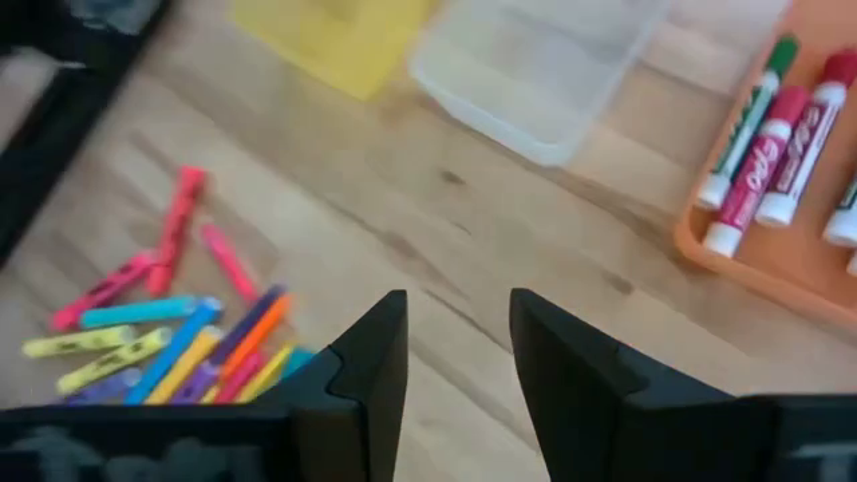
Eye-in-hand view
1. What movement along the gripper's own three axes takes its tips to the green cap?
21.9 centimetres right; 6.8 centimetres up; 20.6 centimetres forward
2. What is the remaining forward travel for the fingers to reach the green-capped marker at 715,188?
17.2 centimetres
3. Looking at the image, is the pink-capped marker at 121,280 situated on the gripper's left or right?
left
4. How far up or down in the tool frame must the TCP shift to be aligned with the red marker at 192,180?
3.6 centimetres down
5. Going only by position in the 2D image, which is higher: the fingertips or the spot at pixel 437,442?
the fingertips
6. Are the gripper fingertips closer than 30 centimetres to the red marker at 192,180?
no
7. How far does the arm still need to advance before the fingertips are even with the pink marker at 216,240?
26.7 centimetres
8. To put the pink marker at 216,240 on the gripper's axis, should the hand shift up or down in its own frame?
down
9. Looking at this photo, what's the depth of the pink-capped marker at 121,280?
40.2 centimetres
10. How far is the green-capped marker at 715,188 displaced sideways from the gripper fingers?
17.2 centimetres right
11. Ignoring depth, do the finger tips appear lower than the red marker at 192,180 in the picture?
yes
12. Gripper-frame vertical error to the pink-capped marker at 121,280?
12.2 centimetres down
